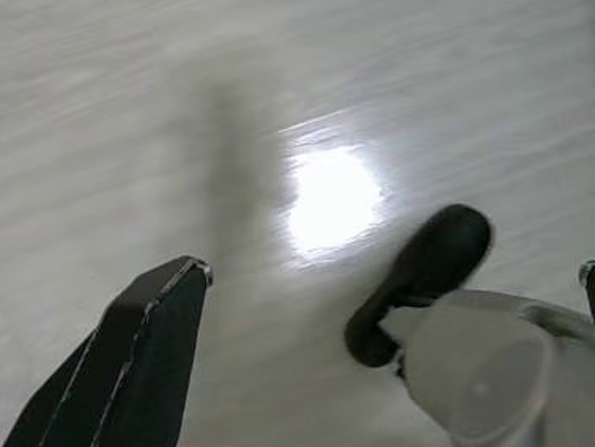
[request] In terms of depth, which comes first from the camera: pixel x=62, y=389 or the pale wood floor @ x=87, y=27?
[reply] pixel x=62, y=389
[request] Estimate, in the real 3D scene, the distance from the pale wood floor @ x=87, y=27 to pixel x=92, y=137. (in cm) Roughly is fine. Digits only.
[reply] 10
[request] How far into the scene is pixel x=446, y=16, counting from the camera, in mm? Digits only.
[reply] 606
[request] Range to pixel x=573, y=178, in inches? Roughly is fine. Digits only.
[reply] 24
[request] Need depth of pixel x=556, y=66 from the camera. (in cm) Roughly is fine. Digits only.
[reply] 60
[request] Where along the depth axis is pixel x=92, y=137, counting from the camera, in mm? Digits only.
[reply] 620
